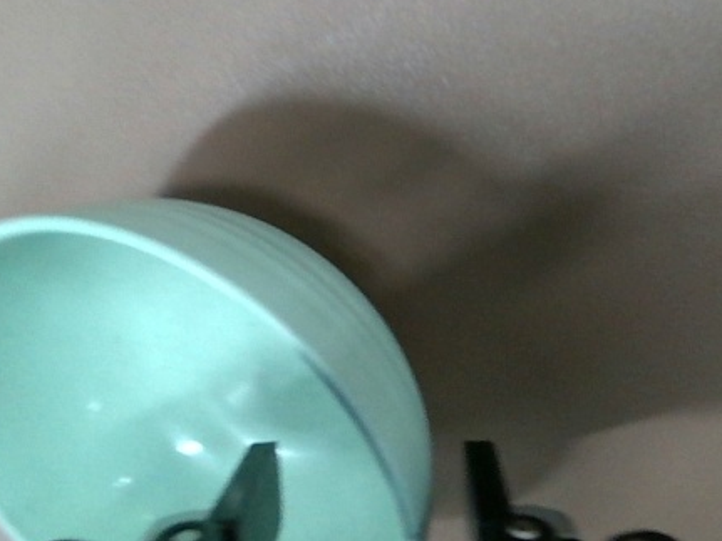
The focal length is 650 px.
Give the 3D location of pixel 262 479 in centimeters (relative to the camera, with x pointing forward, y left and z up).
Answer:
(14.8, 2.1, -4.6)

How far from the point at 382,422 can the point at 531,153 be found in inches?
2.65

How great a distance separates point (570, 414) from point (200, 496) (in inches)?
4.47

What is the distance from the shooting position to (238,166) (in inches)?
6.97

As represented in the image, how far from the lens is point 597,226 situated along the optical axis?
14.4 cm

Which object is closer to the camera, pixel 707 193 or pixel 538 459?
pixel 707 193

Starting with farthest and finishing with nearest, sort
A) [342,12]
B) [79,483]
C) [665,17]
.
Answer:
1. [79,483]
2. [342,12]
3. [665,17]

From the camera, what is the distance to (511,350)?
0.554 ft

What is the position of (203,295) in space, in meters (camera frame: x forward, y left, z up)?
(0.188, 0.044, -0.007)

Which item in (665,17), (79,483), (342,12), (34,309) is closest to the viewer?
(665,17)

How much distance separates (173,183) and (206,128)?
2.3 cm

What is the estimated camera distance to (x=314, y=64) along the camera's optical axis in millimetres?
155

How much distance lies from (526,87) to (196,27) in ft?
0.276

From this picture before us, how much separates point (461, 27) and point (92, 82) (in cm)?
10.8

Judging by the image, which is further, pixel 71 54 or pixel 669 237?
pixel 71 54

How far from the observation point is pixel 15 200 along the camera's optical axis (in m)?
0.219

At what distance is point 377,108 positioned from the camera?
0.153 metres

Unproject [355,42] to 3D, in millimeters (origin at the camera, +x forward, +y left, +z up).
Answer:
(148, 1, 53)

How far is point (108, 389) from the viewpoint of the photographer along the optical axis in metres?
0.194

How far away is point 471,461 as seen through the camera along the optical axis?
0.148 meters

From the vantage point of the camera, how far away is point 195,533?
4.75 inches
